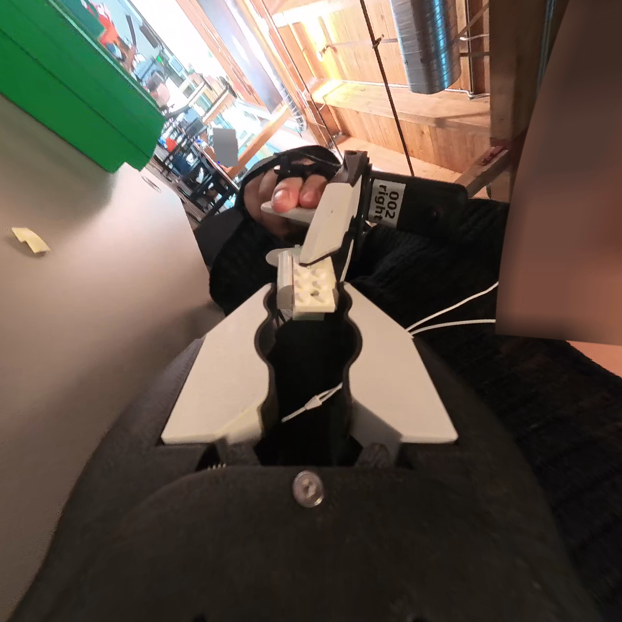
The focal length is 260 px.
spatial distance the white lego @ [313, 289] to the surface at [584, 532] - 6.6 in
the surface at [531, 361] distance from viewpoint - 6.6 in
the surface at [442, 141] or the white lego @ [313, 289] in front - the white lego @ [313, 289]
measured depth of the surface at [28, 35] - 9.6 in
